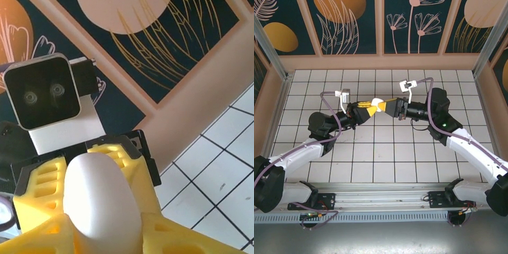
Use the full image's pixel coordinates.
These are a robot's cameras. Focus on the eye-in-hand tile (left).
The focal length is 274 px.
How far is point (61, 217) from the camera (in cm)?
8.8
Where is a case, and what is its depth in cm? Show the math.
Pixel: (99, 200)
Edges: (75, 229), (141, 215)
Size in the image = sqrt((141 - 75)^2 + (229 - 215)^2) = 67 px
Real size: about 2.0 cm
Depth = focal length * real size / size in the image = 274 * 2.0 / 67 = 8.2 cm
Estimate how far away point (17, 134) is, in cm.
25.9
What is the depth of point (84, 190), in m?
0.09
